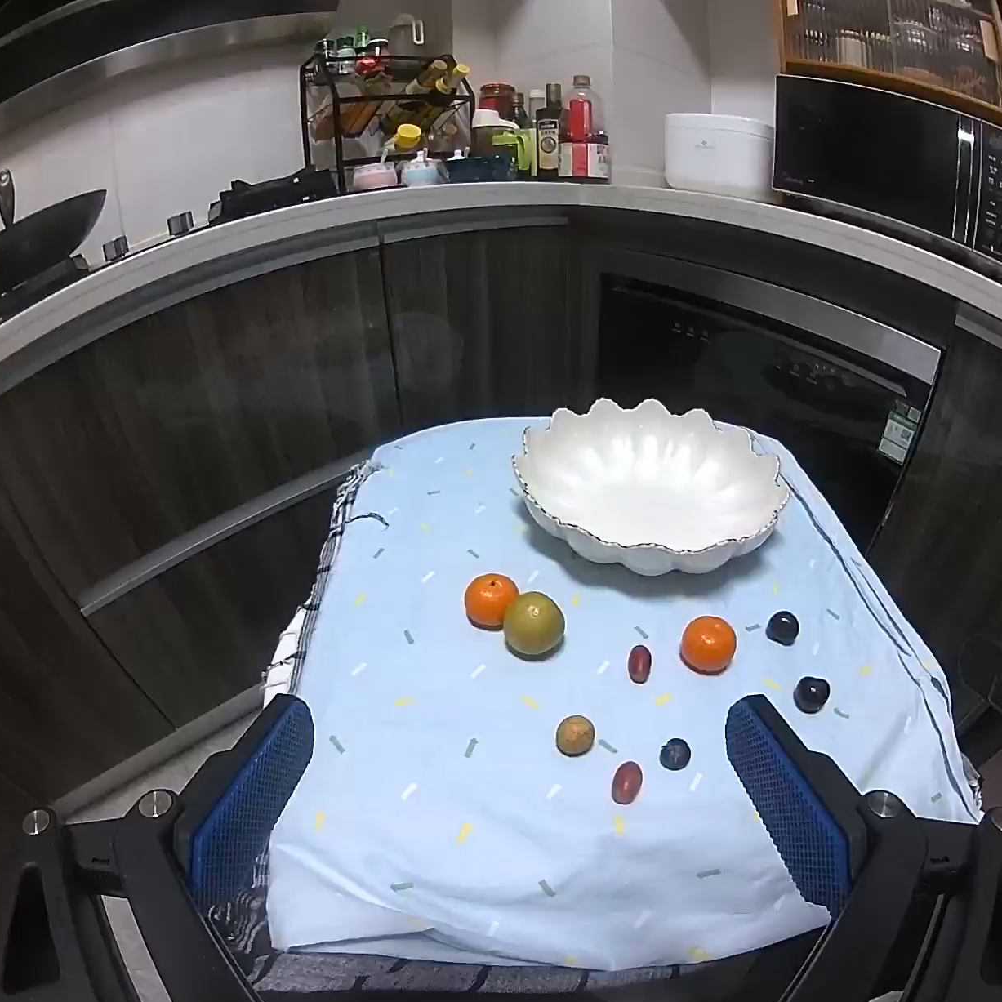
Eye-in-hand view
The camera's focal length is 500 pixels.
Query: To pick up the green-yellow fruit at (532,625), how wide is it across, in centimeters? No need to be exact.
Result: It's about 5 cm across.
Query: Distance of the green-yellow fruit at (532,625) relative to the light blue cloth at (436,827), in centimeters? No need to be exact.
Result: Looks like 16 cm.
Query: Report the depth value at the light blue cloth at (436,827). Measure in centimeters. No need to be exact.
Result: Maybe 29 cm.
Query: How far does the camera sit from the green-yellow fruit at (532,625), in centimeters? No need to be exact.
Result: The depth is 37 cm.
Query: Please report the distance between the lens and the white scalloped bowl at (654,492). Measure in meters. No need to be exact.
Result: Depth: 0.55 m.
